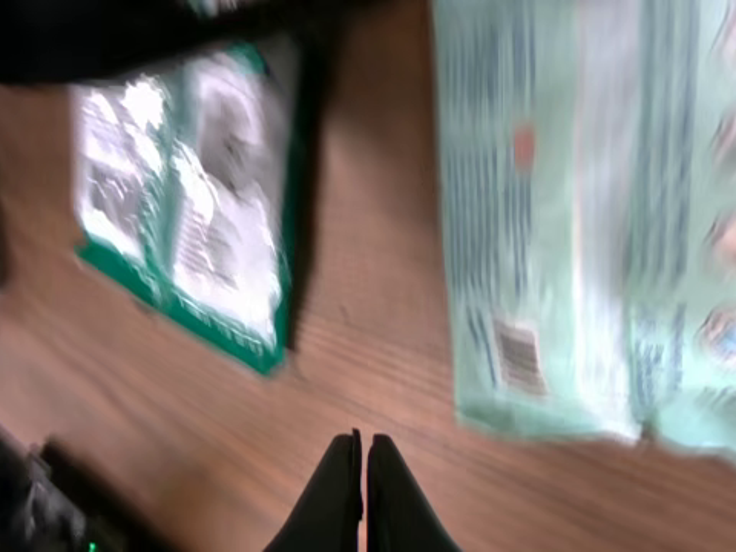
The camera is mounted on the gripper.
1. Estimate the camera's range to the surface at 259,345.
21.5 cm.
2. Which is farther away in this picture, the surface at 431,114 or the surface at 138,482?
The surface at 138,482.
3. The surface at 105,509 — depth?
About 39.8 cm.
